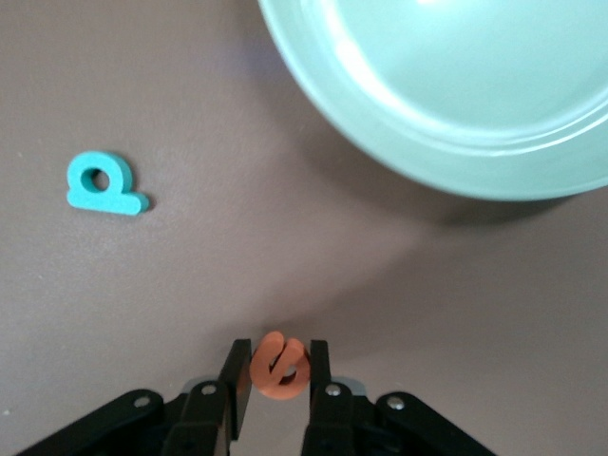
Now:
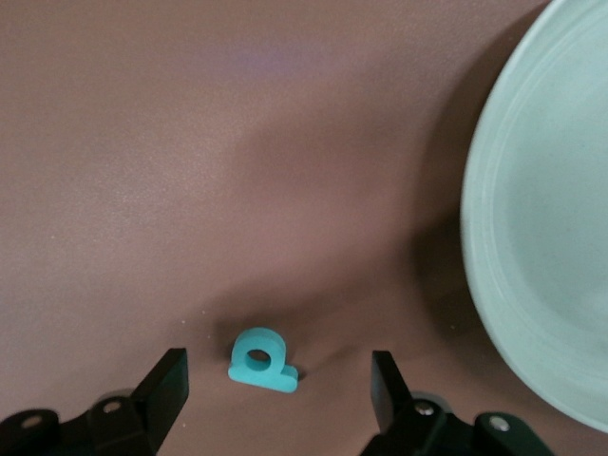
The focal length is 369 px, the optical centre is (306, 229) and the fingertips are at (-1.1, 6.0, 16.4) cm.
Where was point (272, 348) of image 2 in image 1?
[110, 166]
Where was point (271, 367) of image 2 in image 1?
[110, 187]
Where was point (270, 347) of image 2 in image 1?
[107, 165]
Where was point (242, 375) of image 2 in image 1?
[82, 200]
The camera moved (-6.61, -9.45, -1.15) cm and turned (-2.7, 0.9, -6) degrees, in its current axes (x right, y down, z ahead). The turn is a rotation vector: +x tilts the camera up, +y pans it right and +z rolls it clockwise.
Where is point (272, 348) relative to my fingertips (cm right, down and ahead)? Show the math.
In image 1: (110, 166)
Lens distortion: small
Corrected for the turn = (110, 166) rotated by (2.7, -0.9, 6) degrees = (109, 126)
Parallax in y = 126 − 348 = -222 px
Pixels from centre = 126 − 229 = -103 px
Depth = (focal length × move down − pixels from centre × move ahead) / parallax = (369 × (-9.45) − (-103) × (-1.15)) / (-222) = (-3487.05 − 118.45) / (-222) = -3605.5 / (-222) = 16.2 cm
Right of the camera = (x − centre x) × depth / focal length = (272 − 306) × 16.2 / 369 = -1.5 cm
Down from the camera = (y − centre y) × depth / focal length = (348 − 229) × 16.2 / 369 = 5.2 cm
Offset = (right, down, depth) − fingertips = (-1.5, 5.2, 16.2) − (-1.1, 6.0, 16.4) = (-0.4, -0.8, -0.2) cm
Would the fingertips close on that exact spot? yes
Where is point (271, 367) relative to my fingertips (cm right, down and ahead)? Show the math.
In image 1: (110, 187)
Lens distortion: small
Corrected for the turn = (110, 187) rotated by (2.7, -0.9, 6) degrees = (107, 148)
Parallax in y = 148 − 367 = -219 px
Pixels from centre = 148 − 229 = -81 px
Depth = (focal length × move down − pixels from centre × move ahead) / parallax = (369 × (-9.45) − (-81) × (-1.15)) / (-219) = (-3487.05 − 93.15) / (-219) = -3580.2 / (-219) = 16.3 cm
Right of the camera = (x − centre x) × depth / focal length = (271 − 306) × 16.3 / 369 = -1.5 cm
Down from the camera = (y − centre y) × depth / focal length = (367 − 229) × 16.3 / 369 = 6.1 cm
Offset = (right, down, depth) − fingertips = (-1.5, 6.1, 16.3) − (-1.1, 6.0, 16.4) = (-0.4, 0.1, -0.1) cm
Would the fingertips close on that exact spot? yes
